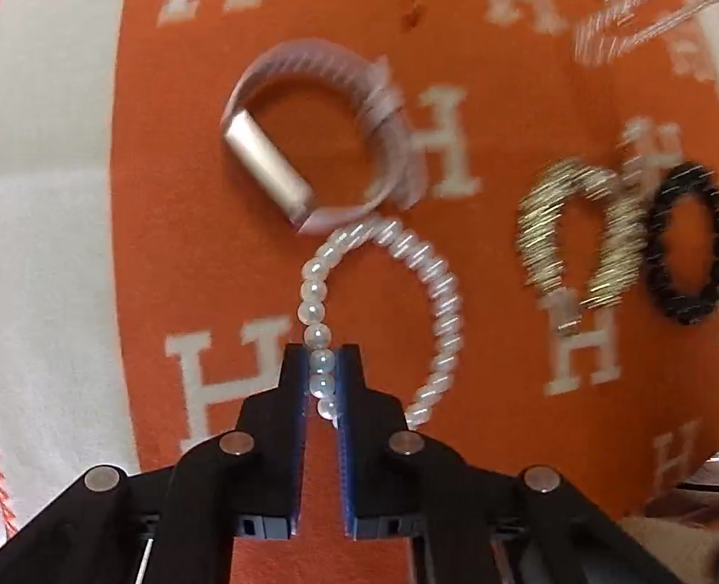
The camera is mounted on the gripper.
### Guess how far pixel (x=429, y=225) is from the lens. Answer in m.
0.164

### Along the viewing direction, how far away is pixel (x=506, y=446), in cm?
17.2

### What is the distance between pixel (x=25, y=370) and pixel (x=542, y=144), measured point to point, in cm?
23.4

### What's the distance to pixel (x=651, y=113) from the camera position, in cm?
19.2

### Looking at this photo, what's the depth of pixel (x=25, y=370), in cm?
13.4

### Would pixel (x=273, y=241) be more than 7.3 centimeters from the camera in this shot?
yes

